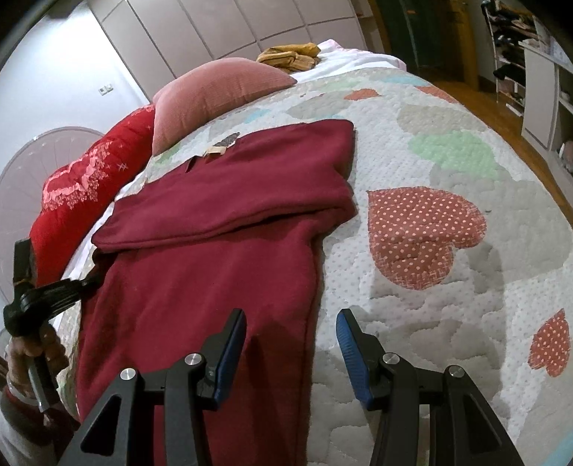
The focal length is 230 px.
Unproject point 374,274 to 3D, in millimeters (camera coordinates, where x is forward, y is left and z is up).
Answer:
(134, -55, -25)

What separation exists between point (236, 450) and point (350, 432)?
2.48 inches

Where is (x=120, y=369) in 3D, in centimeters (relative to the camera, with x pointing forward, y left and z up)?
(13.3, 14.6, -11.3)

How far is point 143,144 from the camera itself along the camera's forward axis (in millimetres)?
611

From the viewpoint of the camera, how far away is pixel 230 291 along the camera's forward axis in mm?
153

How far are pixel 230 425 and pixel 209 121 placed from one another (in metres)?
0.627

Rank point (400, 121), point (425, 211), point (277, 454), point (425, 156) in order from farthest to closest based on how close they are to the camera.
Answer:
point (400, 121), point (425, 156), point (425, 211), point (277, 454)

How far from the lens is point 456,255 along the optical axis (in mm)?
117

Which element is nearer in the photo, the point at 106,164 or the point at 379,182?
the point at 379,182

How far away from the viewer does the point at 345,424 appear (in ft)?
0.277

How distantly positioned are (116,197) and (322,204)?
25.78 inches

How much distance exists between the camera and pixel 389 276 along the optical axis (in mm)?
129

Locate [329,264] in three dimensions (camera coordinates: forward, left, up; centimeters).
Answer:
(15.2, -2.9, -2.1)

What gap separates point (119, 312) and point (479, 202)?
1.118 ft

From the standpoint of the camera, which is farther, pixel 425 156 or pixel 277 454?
pixel 425 156

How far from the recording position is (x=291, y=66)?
2.262 ft

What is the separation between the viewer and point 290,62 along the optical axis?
2.223 ft

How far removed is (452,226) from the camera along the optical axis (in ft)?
0.428

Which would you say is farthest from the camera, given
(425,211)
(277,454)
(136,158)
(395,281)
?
(136,158)

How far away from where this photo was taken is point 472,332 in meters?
0.086

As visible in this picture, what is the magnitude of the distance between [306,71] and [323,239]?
78.5cm

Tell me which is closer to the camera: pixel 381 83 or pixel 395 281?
pixel 395 281

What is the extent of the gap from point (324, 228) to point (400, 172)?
0.292 feet
